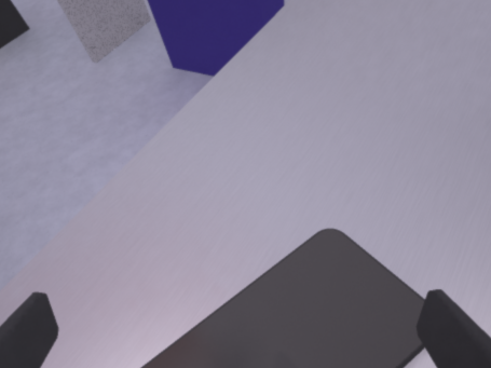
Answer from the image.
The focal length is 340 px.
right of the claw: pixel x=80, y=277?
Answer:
no
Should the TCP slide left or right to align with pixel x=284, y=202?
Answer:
Right, no doubt.
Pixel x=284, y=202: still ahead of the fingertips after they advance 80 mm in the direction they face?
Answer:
yes
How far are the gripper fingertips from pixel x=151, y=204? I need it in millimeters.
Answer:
It measures 162 mm.
